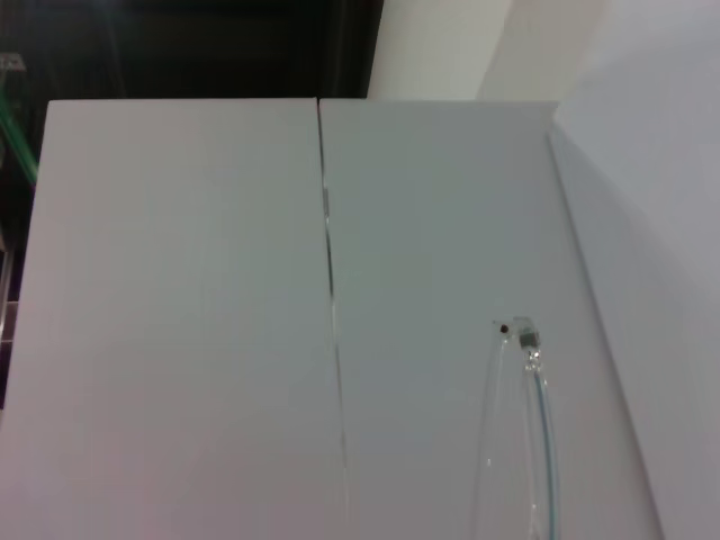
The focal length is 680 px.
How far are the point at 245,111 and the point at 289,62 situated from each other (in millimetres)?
3969

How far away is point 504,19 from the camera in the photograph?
1.97m

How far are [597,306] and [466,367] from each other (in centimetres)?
20.5

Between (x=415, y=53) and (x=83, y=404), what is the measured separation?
102.07 inches

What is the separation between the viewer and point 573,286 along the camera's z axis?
0.94m

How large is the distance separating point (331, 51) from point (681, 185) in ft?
13.78

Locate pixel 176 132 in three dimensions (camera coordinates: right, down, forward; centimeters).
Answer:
(-28.1, -20.4, 100.2)

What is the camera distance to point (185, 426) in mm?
810

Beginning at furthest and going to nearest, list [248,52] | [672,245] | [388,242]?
[248,52], [388,242], [672,245]

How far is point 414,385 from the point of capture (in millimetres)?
856

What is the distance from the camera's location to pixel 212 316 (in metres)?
0.88

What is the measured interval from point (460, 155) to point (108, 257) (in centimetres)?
52.0

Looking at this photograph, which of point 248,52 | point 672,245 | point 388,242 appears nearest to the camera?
point 672,245

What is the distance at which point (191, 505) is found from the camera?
771mm

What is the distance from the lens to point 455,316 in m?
0.90

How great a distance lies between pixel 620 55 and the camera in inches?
33.64

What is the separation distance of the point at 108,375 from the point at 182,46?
3935 mm

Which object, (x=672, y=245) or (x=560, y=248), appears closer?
(x=672, y=245)

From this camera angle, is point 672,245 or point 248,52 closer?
point 672,245

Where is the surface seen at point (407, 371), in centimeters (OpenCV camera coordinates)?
(5.1, 12.7, 86.2)

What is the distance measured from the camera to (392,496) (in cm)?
79.5

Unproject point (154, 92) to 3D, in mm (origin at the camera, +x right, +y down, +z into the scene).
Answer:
(-1355, -1137, 4365)
